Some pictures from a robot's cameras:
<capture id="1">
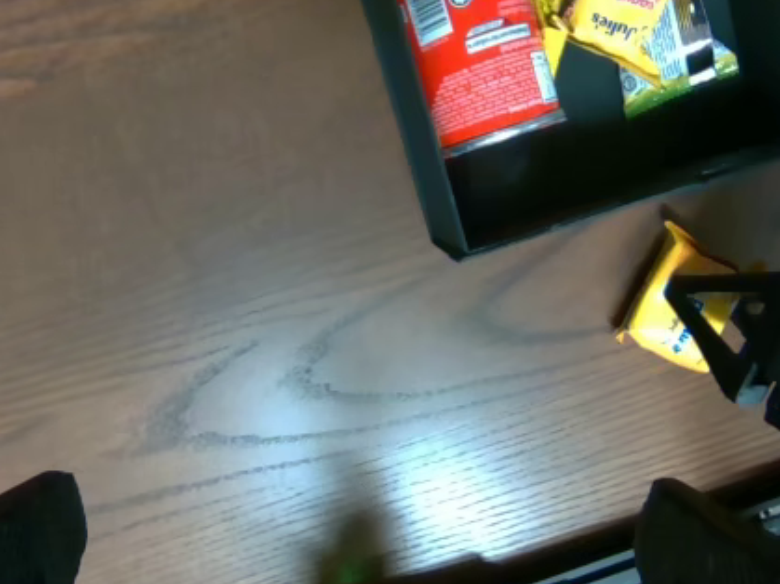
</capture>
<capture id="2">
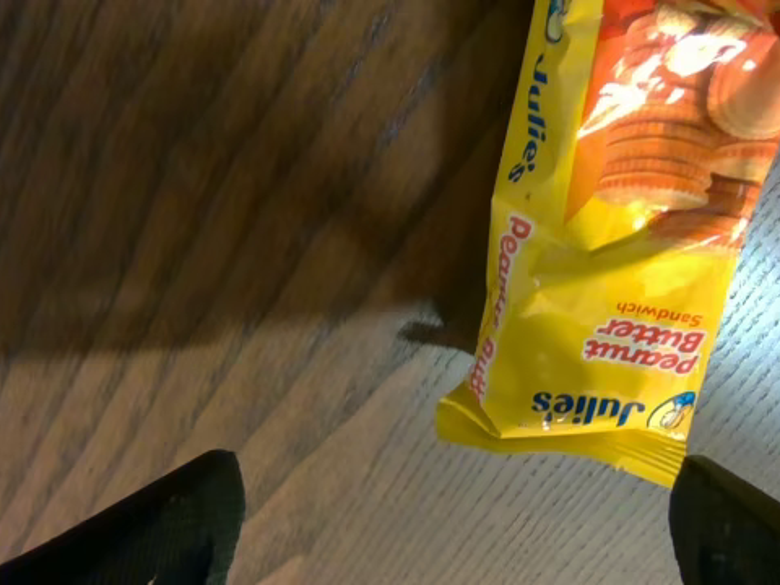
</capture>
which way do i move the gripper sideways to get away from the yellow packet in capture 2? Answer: Left.
